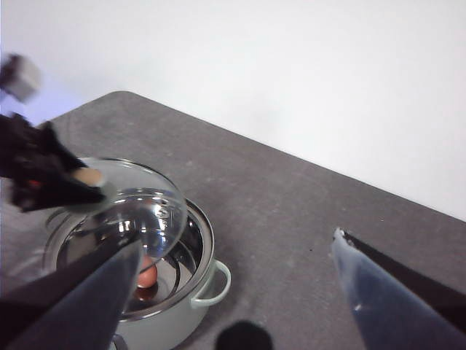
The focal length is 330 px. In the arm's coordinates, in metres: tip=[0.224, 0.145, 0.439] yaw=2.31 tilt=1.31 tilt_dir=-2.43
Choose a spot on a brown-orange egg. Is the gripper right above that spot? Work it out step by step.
Brown-orange egg: pixel (147, 273)
Spot straight below the gripper: below the picture
Gap right in the picture ≈ -0.094 m
Gap up in the picture ≈ 0.235 m
Picture right, in the arm's axes = (cos(yaw), sin(yaw)) = (cos(2.31), sin(2.31)) = (-0.674, 0.739)
Picture up, in the arm's axes = (-sin(yaw), cos(yaw)) = (-0.739, -0.674)
Move = gap right × picture right + gap up × picture up = -0.094 × (-0.674, 0.739) + 0.235 × (-0.739, -0.674) = (-0.110, -0.228) m
Target = tip + move = (0.224, 0.145) + (-0.110, -0.228) = (0.114, -0.083) m
Length of the move = √((-0.110)² + (-0.228)²) = 0.253 m
Lined up (within 0.02 m)? 0.253 ≥ 0.02, so no
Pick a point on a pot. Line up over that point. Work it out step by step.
Pot: pixel (164, 327)
Spot straight below the gripper: below the picture
Gap right in the picture ≈ -0.049 m
Gap up in the picture ≈ 0.132 m
Picture right, in the arm's axes = (cos(yaw), sin(yaw)) = (cos(2.31), sin(2.31)) = (-0.674, 0.739)
Picture up, in the arm's axes = (-sin(yaw), cos(yaw)) = (-0.739, -0.674)
Move = gap right × picture right + gap up × picture up = -0.049 × (-0.674, 0.739) + 0.132 × (-0.739, -0.674) = (-0.065, -0.125) m
Target = tip + move = (0.224, 0.145) + (-0.065, -0.125) = (0.159, 0.020) m
Length of the move = √((-0.065)² + (-0.125)²) = 0.141 m
Lined up before the move (within 0.02 m)? 0.141 ≥ 0.02, so no
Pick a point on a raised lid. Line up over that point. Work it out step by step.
Raised lid: pixel (141, 208)
Spot straight below the gripper: below the picture
Gap right in the picture ≈ -0.120 m
Gap up in the picture ≈ 0.309 m
Picture right, in the arm's axes = (cos(yaw), sin(yaw)) = (cos(2.31), sin(2.31)) = (-0.674, 0.739)
Picture up, in the arm's axes = (-sin(yaw), cos(yaw)) = (-0.739, -0.674)
Move = gap right × picture right + gap up × picture up = -0.120 × (-0.674, 0.739) + 0.309 × (-0.739, -0.674) = (-0.147, -0.297) m
Target = tip + move = (0.224, 0.145) + (-0.147, -0.297) = (0.077, -0.152) m
Length of the move = √((-0.147)² + (-0.297)²) = 0.331 m
Lined up before the move (within 0.02 m)? 0.331 ≥ 0.02, so no
